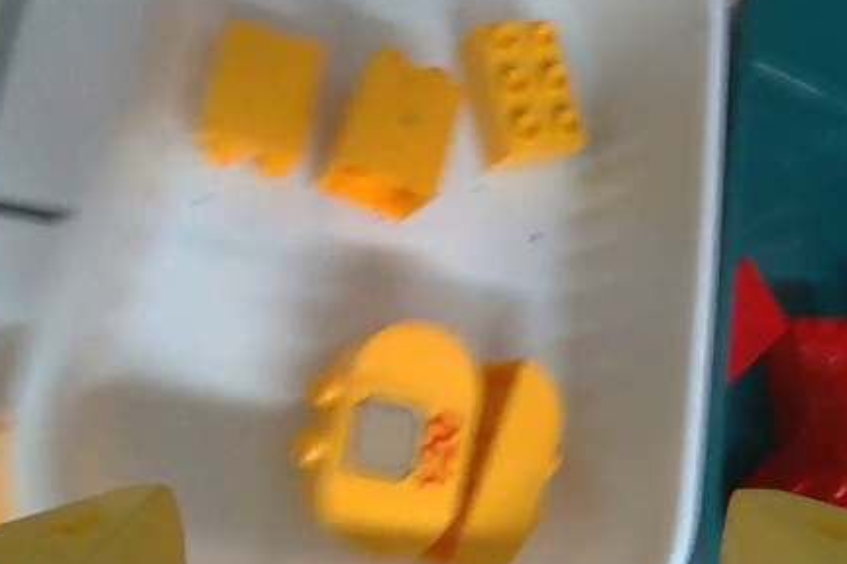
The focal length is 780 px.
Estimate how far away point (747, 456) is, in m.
0.288
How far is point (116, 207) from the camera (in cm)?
22.0
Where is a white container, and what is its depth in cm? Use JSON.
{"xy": [690, 24], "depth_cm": 25.0}
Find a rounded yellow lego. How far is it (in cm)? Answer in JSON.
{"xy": [425, 443], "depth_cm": 21.1}
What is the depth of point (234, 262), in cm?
23.4
